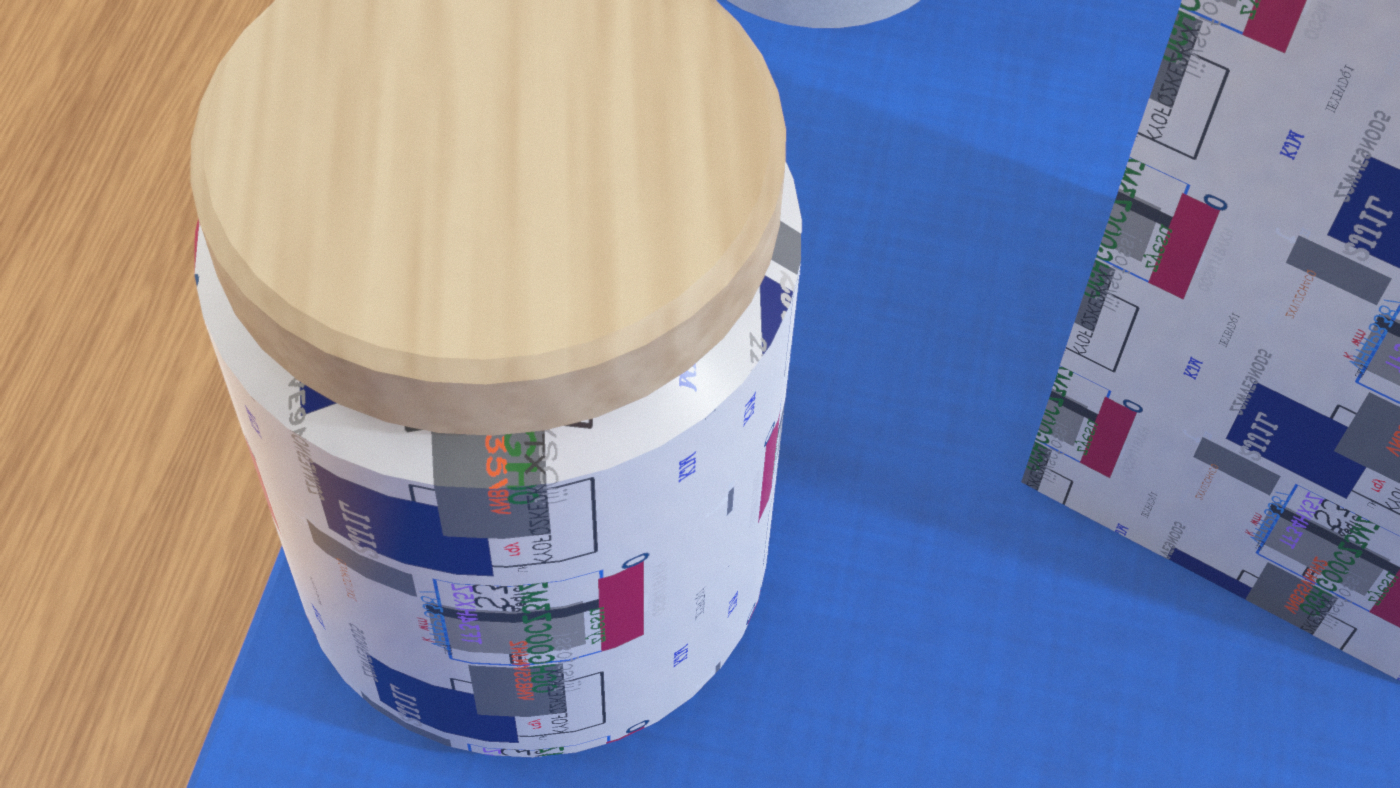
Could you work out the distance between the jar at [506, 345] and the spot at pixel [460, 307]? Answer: About 0.7 cm, straight-line.
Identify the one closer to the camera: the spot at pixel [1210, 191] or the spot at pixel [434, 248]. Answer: Closer: the spot at pixel [434, 248]
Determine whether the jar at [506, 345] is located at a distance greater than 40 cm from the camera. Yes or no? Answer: no
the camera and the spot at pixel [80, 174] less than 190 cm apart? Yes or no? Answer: yes
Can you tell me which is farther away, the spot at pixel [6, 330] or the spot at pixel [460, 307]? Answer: The spot at pixel [6, 330] is deeper.
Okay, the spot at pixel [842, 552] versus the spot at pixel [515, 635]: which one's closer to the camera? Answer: The spot at pixel [515, 635], it seems.
